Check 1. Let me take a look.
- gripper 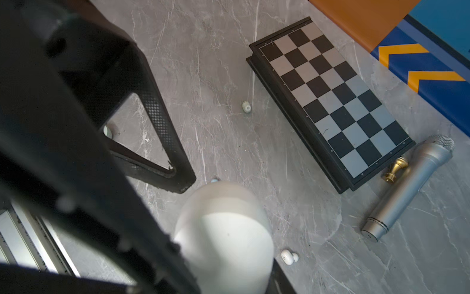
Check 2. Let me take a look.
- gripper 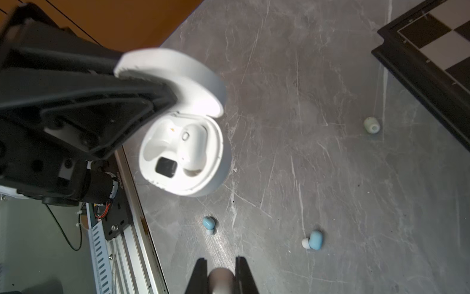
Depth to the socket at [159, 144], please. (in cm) 10.7 cm
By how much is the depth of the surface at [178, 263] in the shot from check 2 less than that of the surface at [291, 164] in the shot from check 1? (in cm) 5.9 cm
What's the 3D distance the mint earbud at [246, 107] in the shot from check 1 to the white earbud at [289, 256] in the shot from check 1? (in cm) 25.5 cm
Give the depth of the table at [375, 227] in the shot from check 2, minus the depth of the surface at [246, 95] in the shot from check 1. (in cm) -16.9 cm
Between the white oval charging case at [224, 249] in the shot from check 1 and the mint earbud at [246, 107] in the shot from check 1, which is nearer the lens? the white oval charging case
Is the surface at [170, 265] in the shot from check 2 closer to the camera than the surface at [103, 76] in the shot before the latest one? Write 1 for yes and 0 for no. 0
